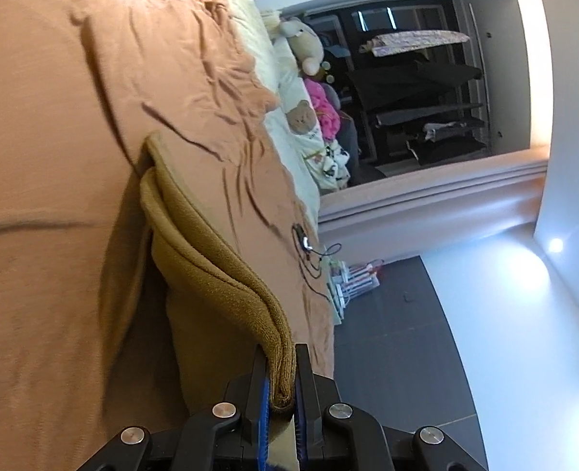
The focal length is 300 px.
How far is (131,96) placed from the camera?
0.911 feet

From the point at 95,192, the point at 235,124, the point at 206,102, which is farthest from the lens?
the point at 235,124

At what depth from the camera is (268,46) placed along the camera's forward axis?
3.367ft

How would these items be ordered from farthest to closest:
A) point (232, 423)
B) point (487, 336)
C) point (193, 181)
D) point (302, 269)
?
point (487, 336), point (302, 269), point (193, 181), point (232, 423)

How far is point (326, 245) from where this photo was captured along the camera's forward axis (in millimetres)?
2056

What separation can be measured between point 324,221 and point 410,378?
1.145m

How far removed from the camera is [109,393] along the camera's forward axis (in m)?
0.151

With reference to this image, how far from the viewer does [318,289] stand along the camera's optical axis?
99.3 centimetres

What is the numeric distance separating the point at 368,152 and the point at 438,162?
82.3 centimetres

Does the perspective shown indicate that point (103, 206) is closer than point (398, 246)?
Yes

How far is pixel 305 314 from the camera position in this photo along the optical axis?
2.750 ft

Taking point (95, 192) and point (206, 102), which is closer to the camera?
point (95, 192)

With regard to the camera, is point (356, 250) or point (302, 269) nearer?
point (302, 269)

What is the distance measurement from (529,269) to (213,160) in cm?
236.0

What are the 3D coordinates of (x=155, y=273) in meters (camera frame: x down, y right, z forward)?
(0.033, -0.122, 0.247)

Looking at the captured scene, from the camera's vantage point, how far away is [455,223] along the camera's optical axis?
75.24 inches

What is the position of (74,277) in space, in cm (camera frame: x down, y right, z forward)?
(2.4, -14.5, 15.9)

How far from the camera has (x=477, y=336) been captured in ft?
5.089

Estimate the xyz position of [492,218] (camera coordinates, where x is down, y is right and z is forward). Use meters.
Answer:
(-0.176, 1.543, 1.861)

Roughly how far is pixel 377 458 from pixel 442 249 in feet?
7.979

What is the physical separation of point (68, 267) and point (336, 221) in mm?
1819

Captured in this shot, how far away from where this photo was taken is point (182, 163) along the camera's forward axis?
37.7 cm

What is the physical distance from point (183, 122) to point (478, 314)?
2032 millimetres
